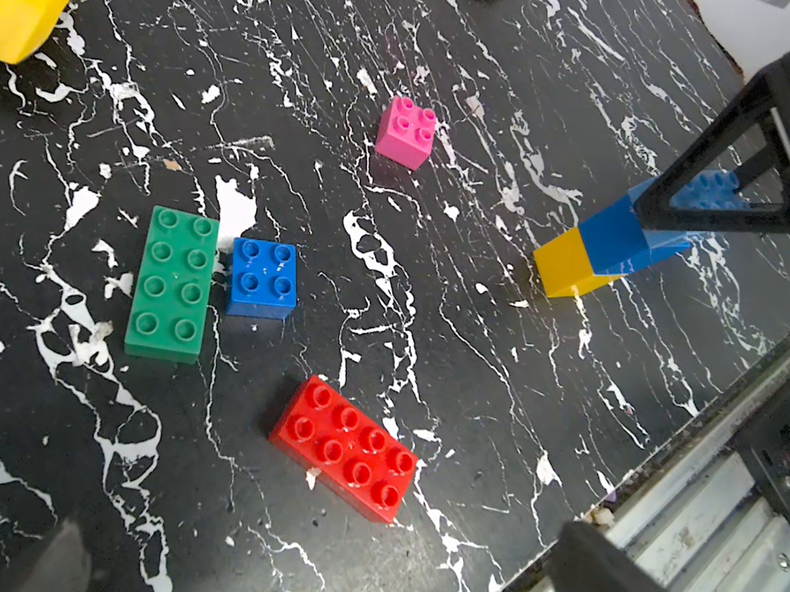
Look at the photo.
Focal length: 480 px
[INFO] the blue brick at [262, 276] → the red brick at [344, 447] length (cm): 8.3
[INFO] farther one between the pink brick at [406, 130] and the red brick at [344, 447]: pink brick
[INFO] the blue brick at [262, 276] z distance from camera (cm): 23.3
[INFO] required jaw opening for the pink brick at [406, 130] (cm): 3.5
[INFO] direct distance the pink brick at [406, 130]–the green brick at [173, 283] (cm): 16.8
[INFO] breadth of the blue brick at [262, 276] (cm): 3.0
